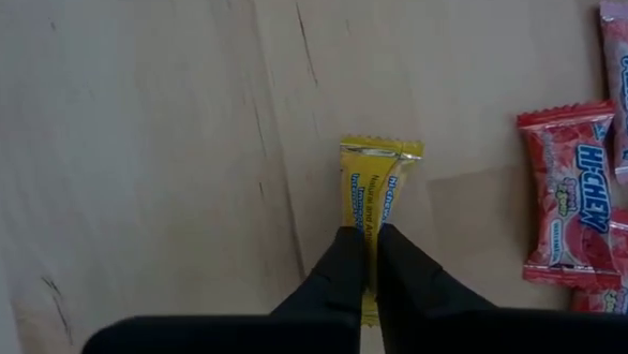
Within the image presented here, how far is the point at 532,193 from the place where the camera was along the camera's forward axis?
0.119 metres

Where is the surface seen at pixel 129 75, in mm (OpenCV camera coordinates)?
(-59, -32, 112)

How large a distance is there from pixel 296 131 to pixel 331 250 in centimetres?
4.5

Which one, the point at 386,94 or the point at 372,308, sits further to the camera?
the point at 386,94

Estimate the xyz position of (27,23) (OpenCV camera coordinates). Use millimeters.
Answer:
(-89, -48, 111)

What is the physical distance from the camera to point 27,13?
0.111 metres

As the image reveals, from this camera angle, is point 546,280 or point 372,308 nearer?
point 372,308

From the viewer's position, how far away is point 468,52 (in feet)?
0.384

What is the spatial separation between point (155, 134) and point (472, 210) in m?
0.108

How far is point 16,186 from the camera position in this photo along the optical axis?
0.366 ft

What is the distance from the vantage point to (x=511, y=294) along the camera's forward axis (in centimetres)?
11.9

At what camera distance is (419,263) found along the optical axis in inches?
3.00

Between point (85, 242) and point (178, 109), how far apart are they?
0.170 ft

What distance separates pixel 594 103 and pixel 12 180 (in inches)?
7.36

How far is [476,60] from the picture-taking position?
0.385 feet

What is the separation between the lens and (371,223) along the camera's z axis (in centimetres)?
9.9

